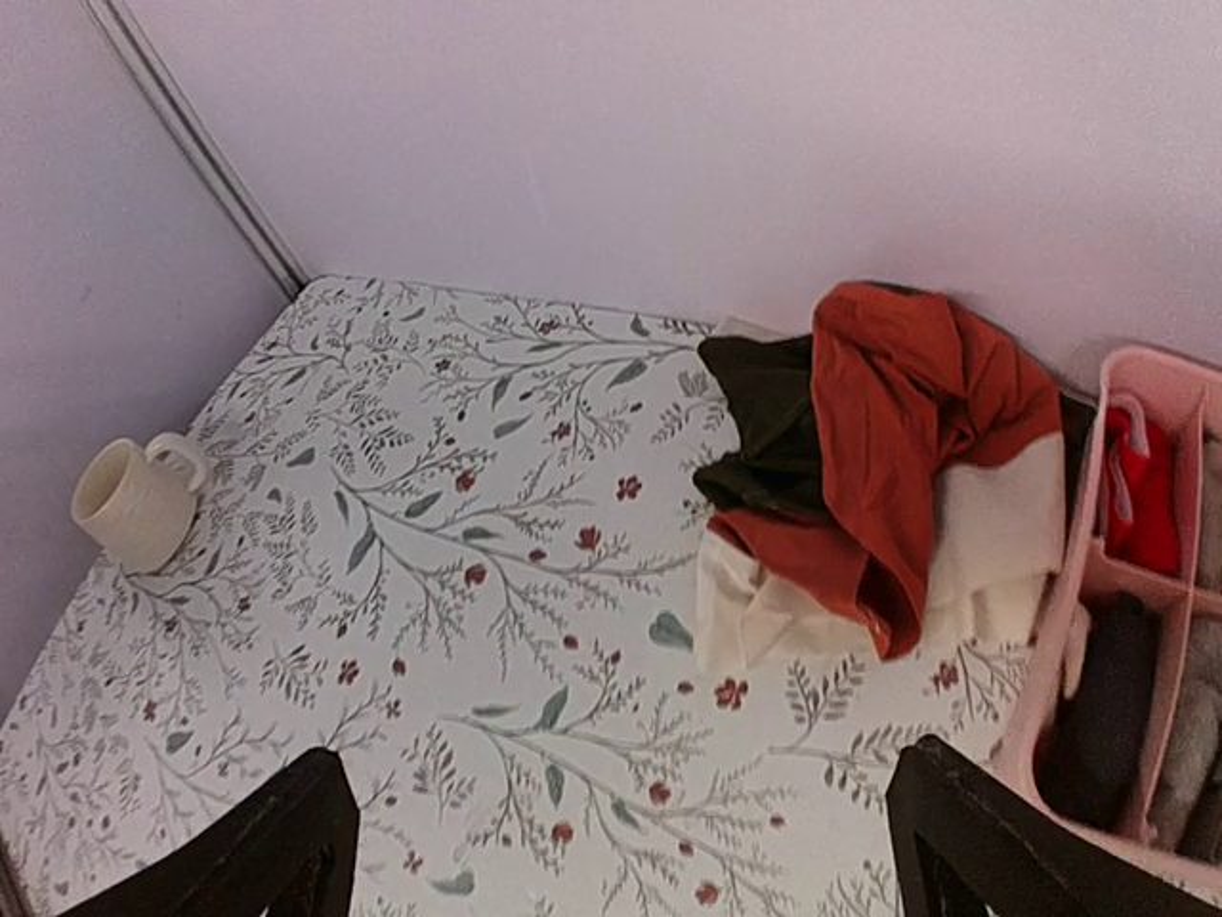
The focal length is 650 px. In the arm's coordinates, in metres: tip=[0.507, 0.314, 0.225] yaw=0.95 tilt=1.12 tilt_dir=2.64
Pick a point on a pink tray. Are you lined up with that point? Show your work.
Pink tray: pixel (1177, 390)
Spot straight below the gripper: (740, 845)
Offset right in the picture: about 0.261 m
Offset up in the picture: about 0.155 m
Picture right, in the arm's axes = (cos(yaw), sin(yaw)) = (cos(0.95), sin(0.95)) = (0.582, 0.813)
Picture up, in the arm's axes = (-sin(yaw), cos(yaw)) = (-0.813, 0.582)
Move = offset right * picture right + offset up * picture up = 0.261 * (0.582, 0.813) + 0.155 * (-0.813, 0.582) = (0.026, 0.302) m
Target = tip + move = (0.507, 0.314) + (0.026, 0.302) = (0.533, 0.616) m
Distance to move = sqrt(0.026^2 + 0.302^2) = 0.303 m
Lined up (within 0.02 m)? 0.303 >= 0.02, so no
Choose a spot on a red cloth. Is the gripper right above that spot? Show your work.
Red cloth: pixel (923, 390)
Spot straight below the gripper: (740, 845)
Offset right in the picture: about 0.131 m
Offset up in the picture: about 0.209 m
Picture right, in the arm's axes = (cos(yaw), sin(yaw)) = (cos(0.95), sin(0.95)) = (0.582, 0.813)
Picture up, in the arm's axes = (-sin(yaw), cos(yaw)) = (-0.813, 0.582)
Move = offset right * picture right + offset up * picture up = 0.131 * (0.582, 0.813) + 0.209 * (-0.813, 0.582) = (-0.094, 0.228) m
Target = tip + move = (0.507, 0.314) + (-0.094, 0.228) = (0.413, 0.542) m
Distance to move = sqrt((-0.094)^2 + 0.228^2) = 0.247 m
Lined up (within 0.02 m)? 0.247 >= 0.02, so no
